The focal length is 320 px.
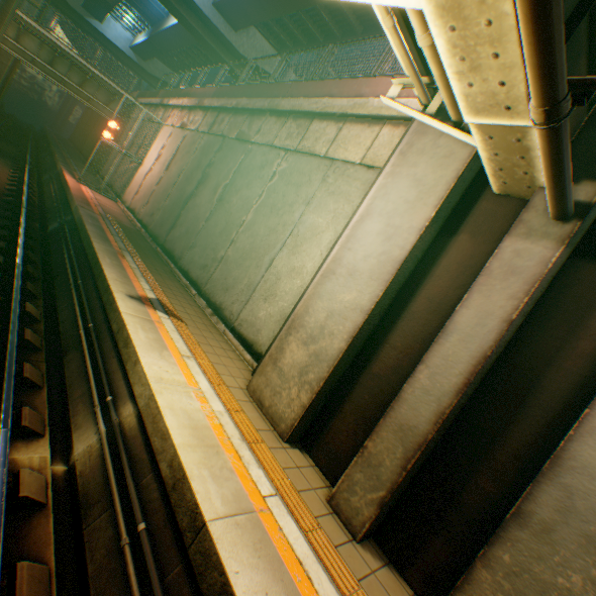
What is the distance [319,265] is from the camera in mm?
6709

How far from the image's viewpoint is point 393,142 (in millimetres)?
6458

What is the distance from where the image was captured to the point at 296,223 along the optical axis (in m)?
7.60

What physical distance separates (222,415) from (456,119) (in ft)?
16.8

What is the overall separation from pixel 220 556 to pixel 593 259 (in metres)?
4.71

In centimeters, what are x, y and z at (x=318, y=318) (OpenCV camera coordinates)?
(33, 33, 522)

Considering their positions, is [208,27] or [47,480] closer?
[47,480]

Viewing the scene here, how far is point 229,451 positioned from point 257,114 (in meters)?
10.3

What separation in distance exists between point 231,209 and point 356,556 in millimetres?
8567

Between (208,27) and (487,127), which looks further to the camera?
(208,27)

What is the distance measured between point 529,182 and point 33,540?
21.2ft

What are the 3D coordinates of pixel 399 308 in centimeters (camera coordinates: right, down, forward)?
(149, 15, 481)

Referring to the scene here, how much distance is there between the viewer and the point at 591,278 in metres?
3.56

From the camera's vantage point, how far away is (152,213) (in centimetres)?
1378

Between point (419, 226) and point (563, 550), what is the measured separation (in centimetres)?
363

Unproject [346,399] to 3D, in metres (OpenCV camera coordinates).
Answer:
(0.72, 1.50, 4.88)

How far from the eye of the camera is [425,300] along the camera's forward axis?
15.1 feet

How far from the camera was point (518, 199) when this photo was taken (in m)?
4.27

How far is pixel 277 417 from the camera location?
5112 millimetres

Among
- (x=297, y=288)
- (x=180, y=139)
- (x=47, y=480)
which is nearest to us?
(x=47, y=480)

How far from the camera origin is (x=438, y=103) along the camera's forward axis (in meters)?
4.58

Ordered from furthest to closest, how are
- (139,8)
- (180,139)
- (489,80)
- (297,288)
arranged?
(139,8) > (180,139) > (297,288) > (489,80)
